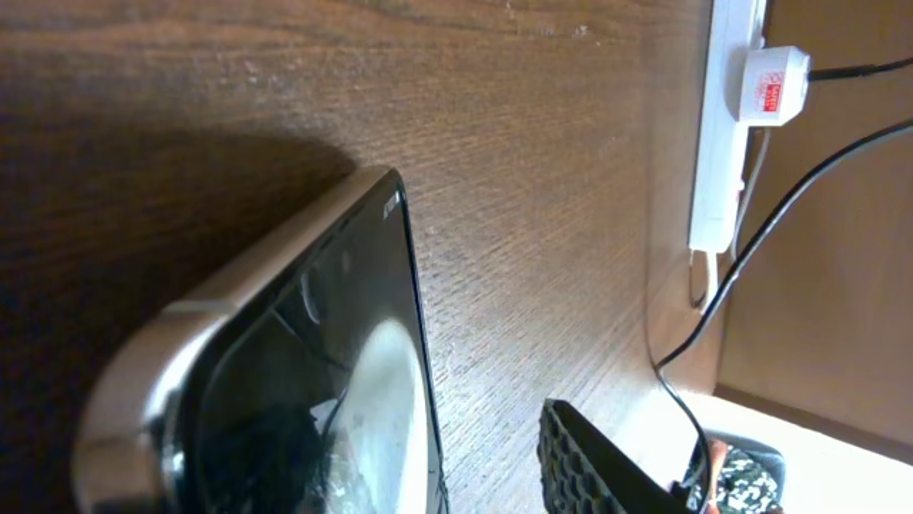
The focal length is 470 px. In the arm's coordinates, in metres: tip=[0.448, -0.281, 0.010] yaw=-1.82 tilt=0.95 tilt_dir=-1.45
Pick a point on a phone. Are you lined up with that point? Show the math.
Phone: at (258, 413)
Spot straight below the gripper: (418, 408)
Offset right in the picture ~ -0.042 m
Offset up in the picture ~ 0.020 m
Picture right, in the arm's axes = (cos(yaw), sin(yaw)) = (cos(-1.82), sin(-1.82)) = (-0.247, -0.969)
Picture up, in the arm's axes = (-sin(yaw), cos(yaw)) = (0.969, -0.247)
Move = offset right * picture right + offset up * picture up = -0.042 * (-0.247, -0.969) + 0.020 * (0.969, -0.247) = (0.030, 0.036) m
Goal = tip + move = (0.448, -0.281) + (0.030, 0.036) = (0.478, -0.245) m
Distance to move = sqrt(0.030**2 + 0.036**2) = 0.047 m
Lined up (within 0.02 m)? 0.047 >= 0.02, so no
